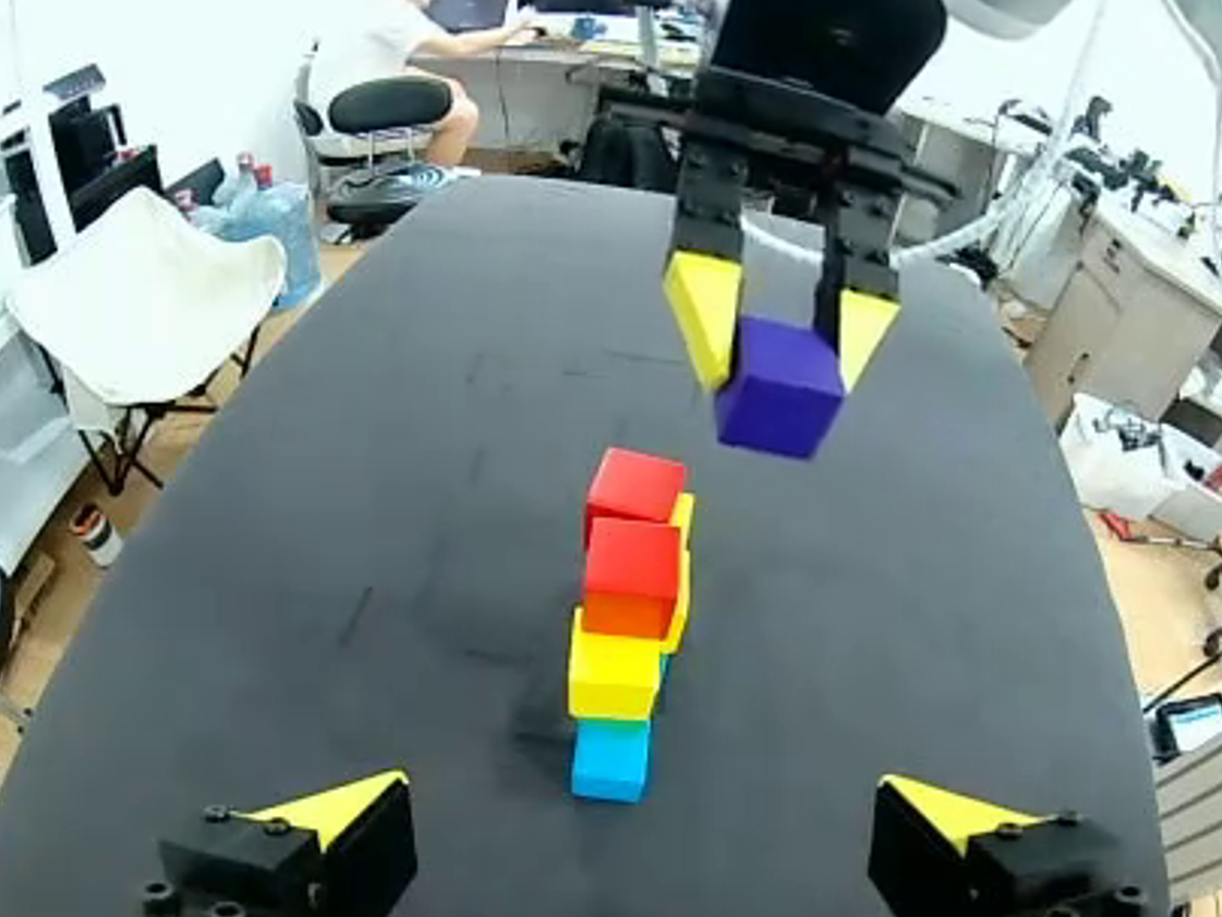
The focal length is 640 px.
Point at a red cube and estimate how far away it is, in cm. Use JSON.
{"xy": [633, 555], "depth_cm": 21.2}
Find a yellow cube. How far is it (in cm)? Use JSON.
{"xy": [615, 667], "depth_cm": 21.6}
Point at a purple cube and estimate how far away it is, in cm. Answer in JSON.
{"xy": [781, 394], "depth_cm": 17.5}
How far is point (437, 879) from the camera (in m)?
0.24
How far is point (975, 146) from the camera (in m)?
2.15
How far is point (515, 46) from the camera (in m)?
1.80
